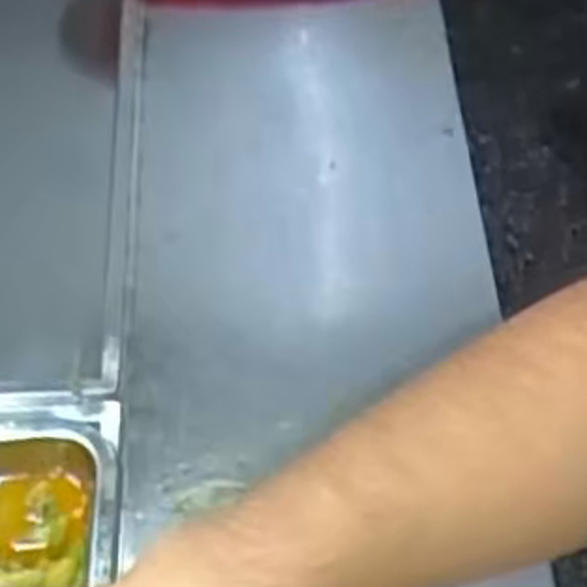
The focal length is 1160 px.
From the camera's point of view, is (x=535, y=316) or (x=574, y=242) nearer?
(x=535, y=316)

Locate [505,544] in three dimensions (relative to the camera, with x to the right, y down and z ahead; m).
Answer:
(0.075, 0.089, 0.417)

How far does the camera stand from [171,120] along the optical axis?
2.712 ft

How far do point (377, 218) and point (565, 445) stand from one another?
449mm

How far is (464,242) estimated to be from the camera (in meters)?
0.86

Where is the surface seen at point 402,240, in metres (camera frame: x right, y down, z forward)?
(0.079, -0.038, 0.843)

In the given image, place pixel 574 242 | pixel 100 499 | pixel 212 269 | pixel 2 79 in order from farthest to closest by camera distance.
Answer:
pixel 574 242
pixel 2 79
pixel 212 269
pixel 100 499

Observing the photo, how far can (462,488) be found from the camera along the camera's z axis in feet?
1.33

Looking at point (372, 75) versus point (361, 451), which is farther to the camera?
point (372, 75)

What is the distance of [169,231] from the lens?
2.629ft

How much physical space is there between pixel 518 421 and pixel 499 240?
1311 millimetres

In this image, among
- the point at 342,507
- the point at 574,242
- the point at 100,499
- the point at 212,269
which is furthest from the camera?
the point at 574,242

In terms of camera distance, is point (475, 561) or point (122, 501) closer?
point (475, 561)

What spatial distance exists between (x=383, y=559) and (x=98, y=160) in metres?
0.63

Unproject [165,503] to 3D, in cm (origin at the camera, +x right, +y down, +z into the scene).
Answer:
(-7.3, 12.1, 68.6)

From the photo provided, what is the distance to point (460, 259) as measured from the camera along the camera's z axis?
0.85m

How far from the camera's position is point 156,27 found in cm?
86.2

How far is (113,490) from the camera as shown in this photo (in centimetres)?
67.5

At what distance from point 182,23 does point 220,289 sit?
0.704 feet

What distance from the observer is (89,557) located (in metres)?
0.67

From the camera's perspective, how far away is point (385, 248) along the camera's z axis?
0.84 metres

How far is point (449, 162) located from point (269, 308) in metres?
0.18

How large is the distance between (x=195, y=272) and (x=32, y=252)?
0.26 metres
